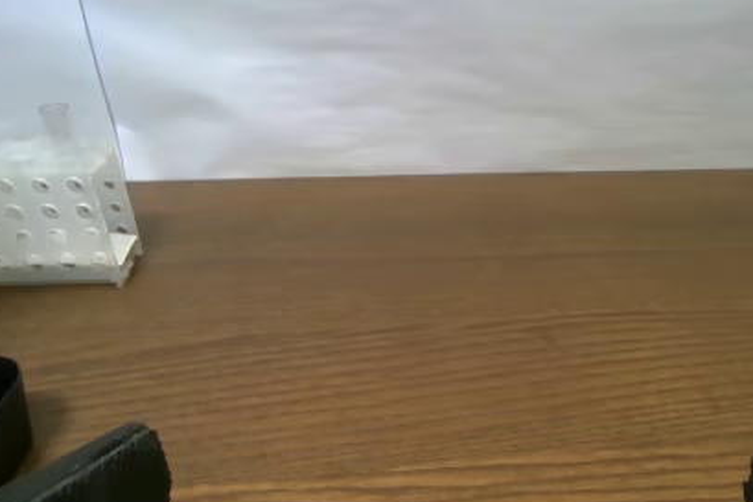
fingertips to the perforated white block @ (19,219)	43 cm
